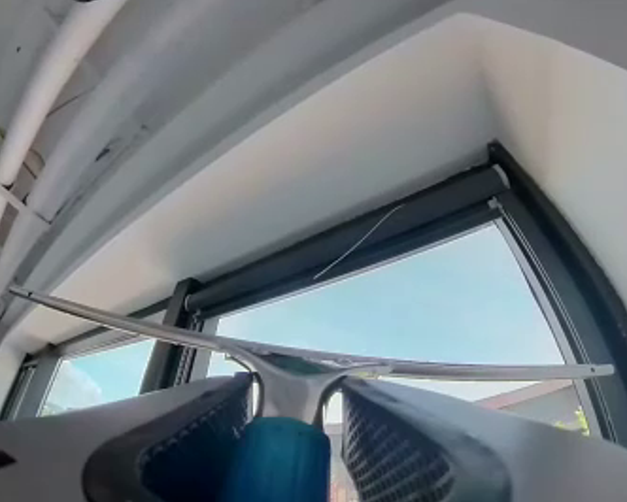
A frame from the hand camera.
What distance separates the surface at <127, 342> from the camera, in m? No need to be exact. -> 1.11 meters
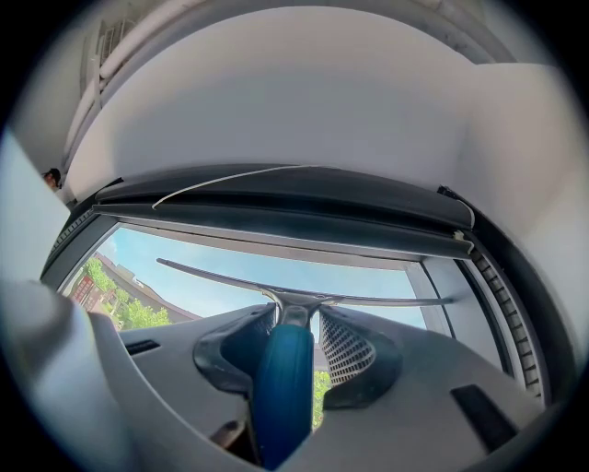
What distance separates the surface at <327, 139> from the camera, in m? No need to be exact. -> 0.18 meters
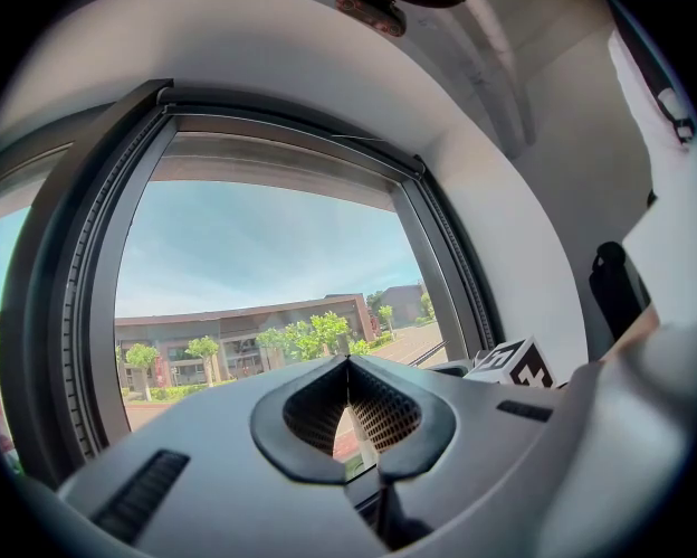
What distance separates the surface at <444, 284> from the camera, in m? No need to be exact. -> 0.53 meters
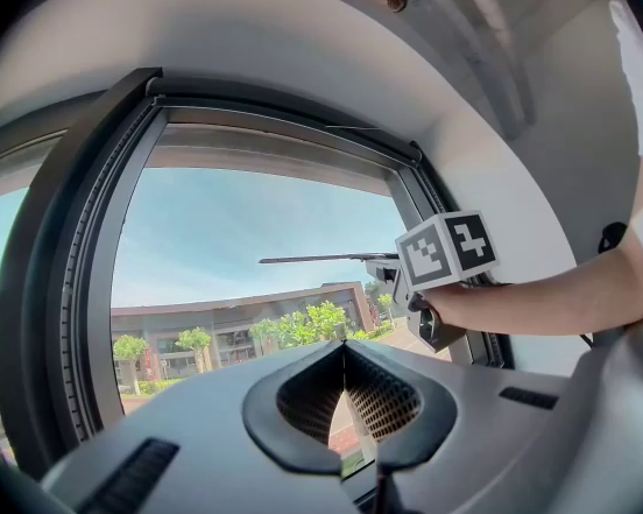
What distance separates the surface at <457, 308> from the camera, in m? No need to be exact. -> 0.16 meters
